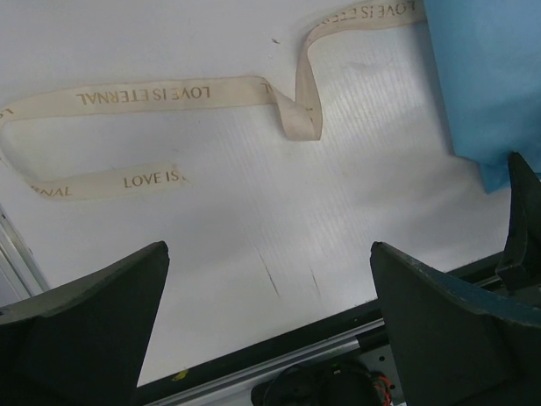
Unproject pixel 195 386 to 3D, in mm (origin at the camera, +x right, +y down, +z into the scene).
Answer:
(-83, 204, 387)

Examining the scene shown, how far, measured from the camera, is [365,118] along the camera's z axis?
12.87 inches

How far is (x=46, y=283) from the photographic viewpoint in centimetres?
34.7

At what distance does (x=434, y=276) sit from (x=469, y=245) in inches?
11.71

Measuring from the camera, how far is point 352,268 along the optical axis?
0.36 meters

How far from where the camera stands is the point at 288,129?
325 mm

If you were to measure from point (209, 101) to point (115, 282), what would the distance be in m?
0.24

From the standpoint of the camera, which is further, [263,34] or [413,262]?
[263,34]

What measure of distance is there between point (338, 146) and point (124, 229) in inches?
8.46

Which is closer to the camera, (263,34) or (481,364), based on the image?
(481,364)

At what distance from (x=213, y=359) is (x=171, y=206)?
6.73 inches

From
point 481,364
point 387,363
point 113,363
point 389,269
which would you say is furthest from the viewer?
point 387,363

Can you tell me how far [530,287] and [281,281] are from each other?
0.670ft

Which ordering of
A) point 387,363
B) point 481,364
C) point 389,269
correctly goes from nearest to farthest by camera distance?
1. point 481,364
2. point 389,269
3. point 387,363

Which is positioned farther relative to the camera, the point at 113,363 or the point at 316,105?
the point at 316,105

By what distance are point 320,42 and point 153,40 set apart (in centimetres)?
14.3

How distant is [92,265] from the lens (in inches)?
13.51

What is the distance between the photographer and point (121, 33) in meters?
0.30

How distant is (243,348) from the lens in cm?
37.3

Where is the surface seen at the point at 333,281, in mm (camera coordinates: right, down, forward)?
(64, 80, 358)

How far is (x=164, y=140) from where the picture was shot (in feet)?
1.06

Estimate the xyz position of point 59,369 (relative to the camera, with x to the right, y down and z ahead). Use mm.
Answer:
(-46, 36, 77)

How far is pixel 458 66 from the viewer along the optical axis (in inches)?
11.25
